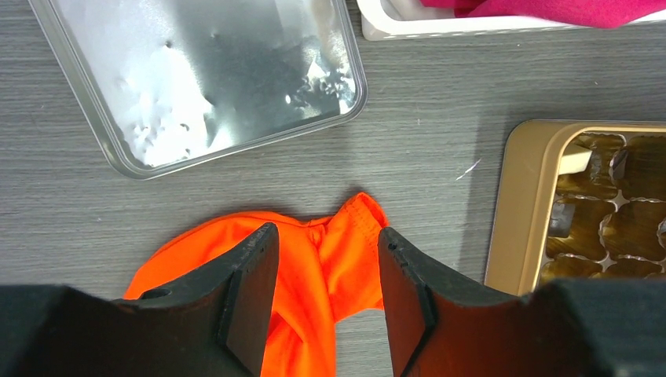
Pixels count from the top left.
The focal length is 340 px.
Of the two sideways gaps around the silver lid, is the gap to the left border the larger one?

no

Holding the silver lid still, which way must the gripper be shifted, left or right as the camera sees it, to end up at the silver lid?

left

